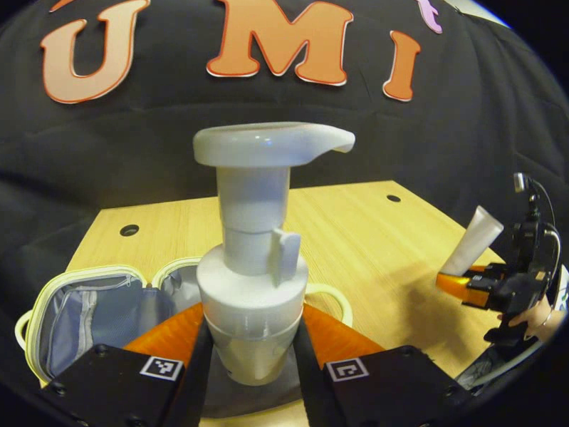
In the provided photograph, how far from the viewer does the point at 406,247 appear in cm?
54.1

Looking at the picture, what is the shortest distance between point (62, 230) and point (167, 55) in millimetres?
688

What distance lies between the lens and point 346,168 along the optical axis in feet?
2.490

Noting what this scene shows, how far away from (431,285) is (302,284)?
1.612 ft

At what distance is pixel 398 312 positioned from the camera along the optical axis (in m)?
0.359

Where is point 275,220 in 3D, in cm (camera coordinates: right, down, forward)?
(-0.3, 0.3, 7.8)

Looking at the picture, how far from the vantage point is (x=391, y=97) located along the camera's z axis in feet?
2.023

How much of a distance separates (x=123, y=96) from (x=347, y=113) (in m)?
0.611

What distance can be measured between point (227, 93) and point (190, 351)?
0.558 m

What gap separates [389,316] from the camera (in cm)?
35.2

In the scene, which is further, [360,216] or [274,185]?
[360,216]

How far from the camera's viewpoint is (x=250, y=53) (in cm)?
39.8

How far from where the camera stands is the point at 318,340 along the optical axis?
0.097 metres

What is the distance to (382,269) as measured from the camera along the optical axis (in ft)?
1.539

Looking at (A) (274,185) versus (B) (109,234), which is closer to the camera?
(A) (274,185)

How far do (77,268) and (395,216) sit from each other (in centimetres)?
91.2

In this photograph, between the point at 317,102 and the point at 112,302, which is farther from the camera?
the point at 317,102

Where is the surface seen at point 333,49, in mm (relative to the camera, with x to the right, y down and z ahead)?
(151, -486, 446)

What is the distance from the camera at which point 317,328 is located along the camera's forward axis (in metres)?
0.108

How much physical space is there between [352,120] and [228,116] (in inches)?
14.92

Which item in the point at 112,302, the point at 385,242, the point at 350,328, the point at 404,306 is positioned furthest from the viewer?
the point at 385,242

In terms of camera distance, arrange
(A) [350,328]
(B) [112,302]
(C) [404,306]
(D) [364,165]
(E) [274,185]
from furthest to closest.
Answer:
1. (D) [364,165]
2. (C) [404,306]
3. (B) [112,302]
4. (A) [350,328]
5. (E) [274,185]

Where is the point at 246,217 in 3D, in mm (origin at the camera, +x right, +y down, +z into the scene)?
(-13, 1, 74)
